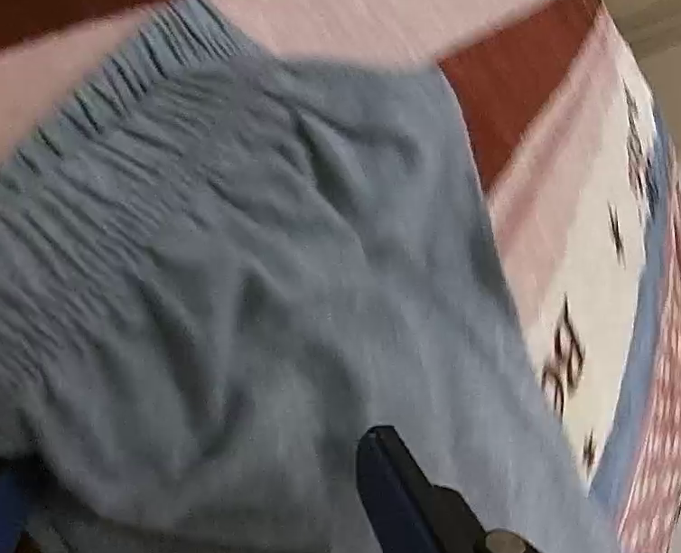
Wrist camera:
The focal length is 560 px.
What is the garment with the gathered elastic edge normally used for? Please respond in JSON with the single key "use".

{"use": "being worn as clothing"}

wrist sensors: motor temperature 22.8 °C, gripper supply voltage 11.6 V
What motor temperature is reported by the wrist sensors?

The reported motor temperature is 22.8 °C.

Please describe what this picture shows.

The picture shows a grey-blue garment with a gathered elastic waistband lying on a patterned fabric surface, with a dark gripper finger visible at the lower edge.

Tell me the distance from the viewpoint to the pants seen at [228, 258].

Its depth is about 14.1 cm.

